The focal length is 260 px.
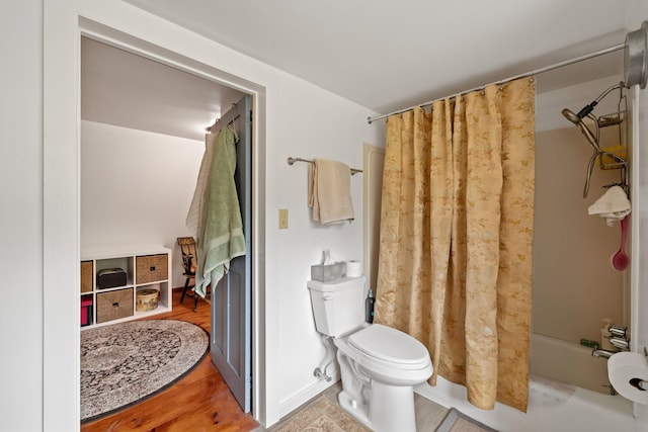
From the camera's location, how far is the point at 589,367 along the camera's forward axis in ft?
5.34

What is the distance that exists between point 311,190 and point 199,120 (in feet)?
5.37

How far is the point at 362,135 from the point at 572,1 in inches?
52.4

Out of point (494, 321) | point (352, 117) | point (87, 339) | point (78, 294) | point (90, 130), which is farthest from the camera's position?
point (90, 130)

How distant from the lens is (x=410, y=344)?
5.09ft

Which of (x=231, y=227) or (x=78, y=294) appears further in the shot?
(x=231, y=227)

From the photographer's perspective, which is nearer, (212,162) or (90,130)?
(212,162)

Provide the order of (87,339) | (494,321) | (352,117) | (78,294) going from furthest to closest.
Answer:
(87,339)
(352,117)
(494,321)
(78,294)

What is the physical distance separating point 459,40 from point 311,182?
3.63ft

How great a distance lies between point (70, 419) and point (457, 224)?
2.07 m

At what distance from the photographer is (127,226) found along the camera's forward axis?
3.36 meters

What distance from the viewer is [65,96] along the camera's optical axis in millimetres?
953

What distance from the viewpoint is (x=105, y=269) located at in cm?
306

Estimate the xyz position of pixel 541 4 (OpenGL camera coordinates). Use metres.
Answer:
(0.90, 0.88, -1.08)

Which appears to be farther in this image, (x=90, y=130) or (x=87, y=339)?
(x=90, y=130)

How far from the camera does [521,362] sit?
1.46 meters

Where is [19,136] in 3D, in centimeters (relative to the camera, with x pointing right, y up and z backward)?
(-104, 27, -89)

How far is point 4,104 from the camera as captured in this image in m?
0.87

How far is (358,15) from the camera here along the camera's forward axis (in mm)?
1148

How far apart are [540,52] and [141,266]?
13.4ft

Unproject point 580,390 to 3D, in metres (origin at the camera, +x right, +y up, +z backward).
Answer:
(1.36, -0.92, -1.38)

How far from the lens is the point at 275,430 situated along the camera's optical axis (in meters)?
1.50

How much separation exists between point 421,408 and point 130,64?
284 centimetres
